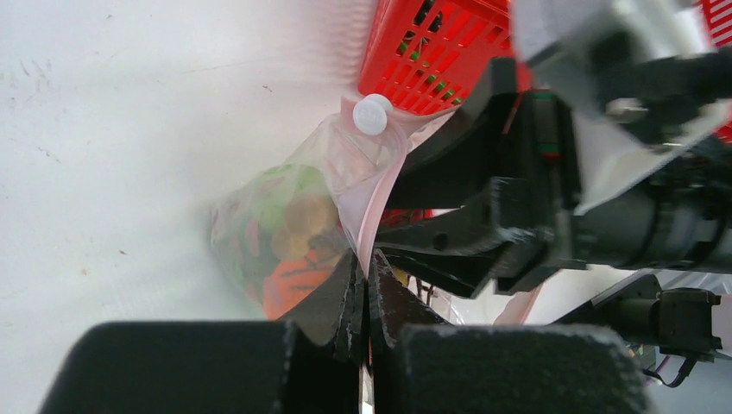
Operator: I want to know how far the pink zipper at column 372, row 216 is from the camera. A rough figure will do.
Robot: About 14 centimeters.
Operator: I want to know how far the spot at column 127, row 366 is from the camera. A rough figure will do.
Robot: About 3 centimeters.
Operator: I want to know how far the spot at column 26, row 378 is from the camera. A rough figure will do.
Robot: About 33 centimeters.
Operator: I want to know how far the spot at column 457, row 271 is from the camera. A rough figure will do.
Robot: About 18 centimeters.
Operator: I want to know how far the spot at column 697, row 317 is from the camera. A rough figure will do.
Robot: About 45 centimeters.
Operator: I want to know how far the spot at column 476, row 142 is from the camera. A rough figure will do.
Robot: About 16 centimeters.
